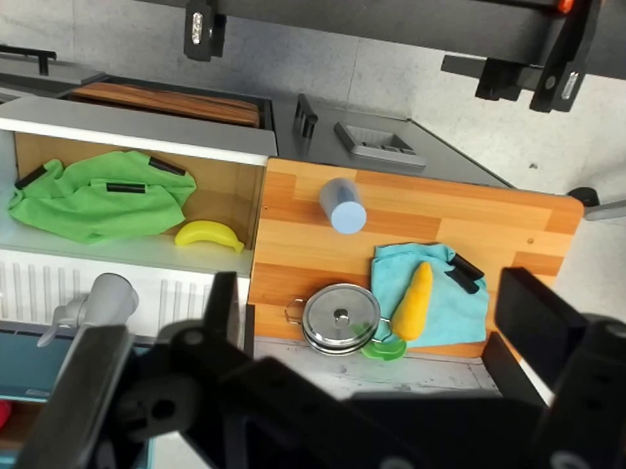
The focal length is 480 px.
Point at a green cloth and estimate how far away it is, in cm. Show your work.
Position in the image: (87, 205)
Edge pixels: (7, 209), (196, 185)
Size in the image = √((196 − 7)² + (209 − 185)²) = 191 px
Actual size ≈ 25.4 cm
Distance = focal length × actual size / size in the image = 480 × 25.4 / 191 = 63.8 cm
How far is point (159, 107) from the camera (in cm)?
80.1
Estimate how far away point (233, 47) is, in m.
1.055
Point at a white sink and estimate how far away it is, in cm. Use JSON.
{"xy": [132, 141], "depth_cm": 56.6}
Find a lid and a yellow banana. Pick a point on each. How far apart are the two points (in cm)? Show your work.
Lid: at (336, 306), depth ≈ 61.8 cm
Yellow banana: at (207, 232), depth ≈ 66.6 cm
Offset across the image ≈ 20.0 cm
Depth offset = 66.6 − 61.8 = 4.8 cm
Total distance = √(offset across the image² + depth offset²) = √(20.0² + 4.8²) = 20.6 cm
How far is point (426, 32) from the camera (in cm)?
37.9
